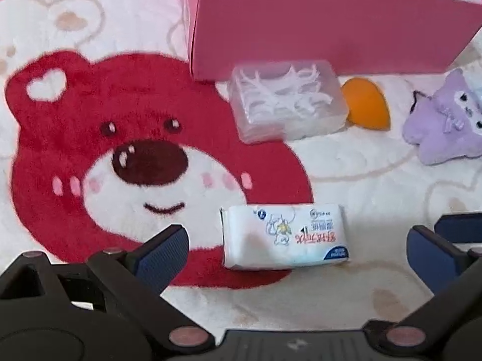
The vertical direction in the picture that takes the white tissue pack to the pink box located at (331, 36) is up.
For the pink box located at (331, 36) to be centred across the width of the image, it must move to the left.
